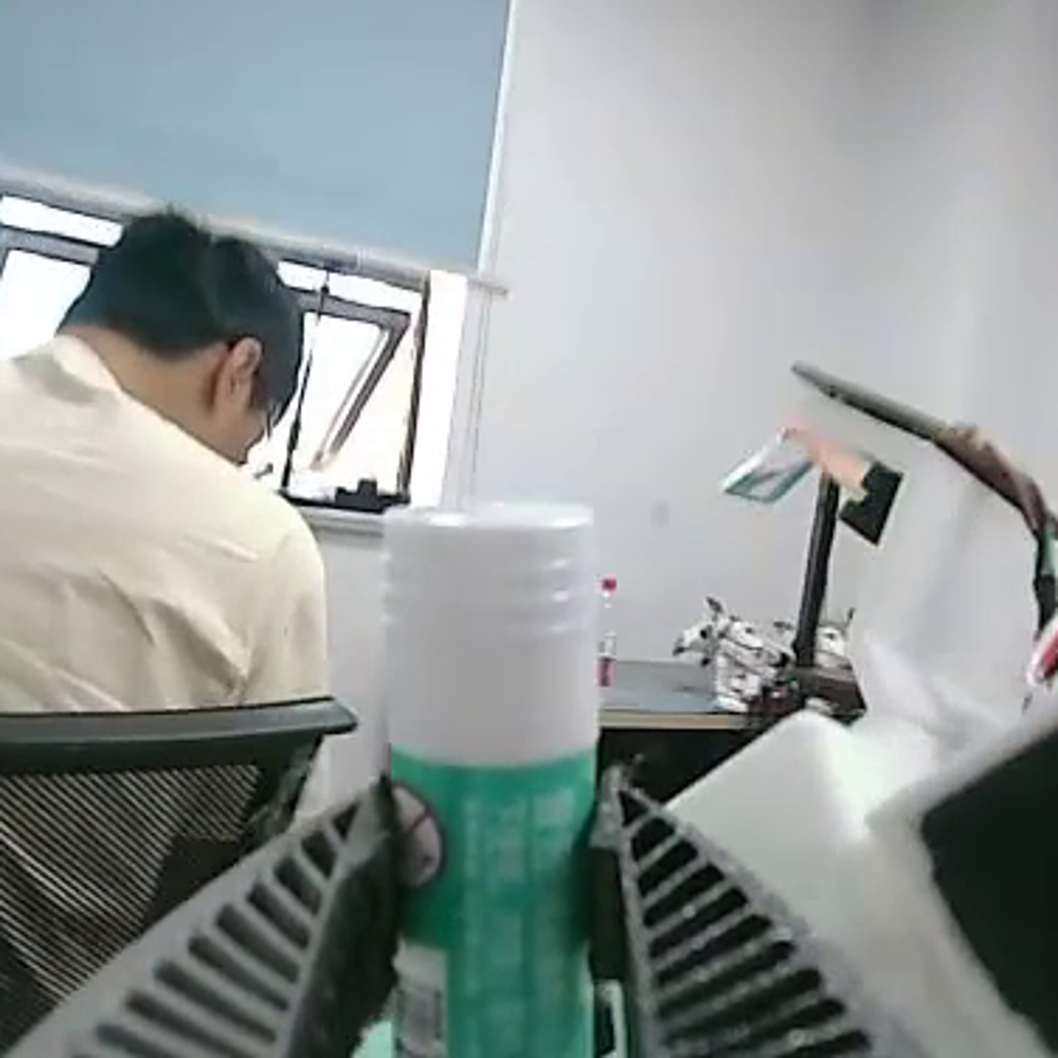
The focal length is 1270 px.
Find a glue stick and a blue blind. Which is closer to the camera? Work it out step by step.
Glue stick: at (488, 583), depth ≈ 11.6 cm
Blue blind: at (274, 57), depth ≈ 271.7 cm
Depths: 11.6 < 271.7
Closer: glue stick
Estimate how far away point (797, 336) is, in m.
3.412
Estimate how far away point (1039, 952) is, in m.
0.134
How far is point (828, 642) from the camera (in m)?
2.690
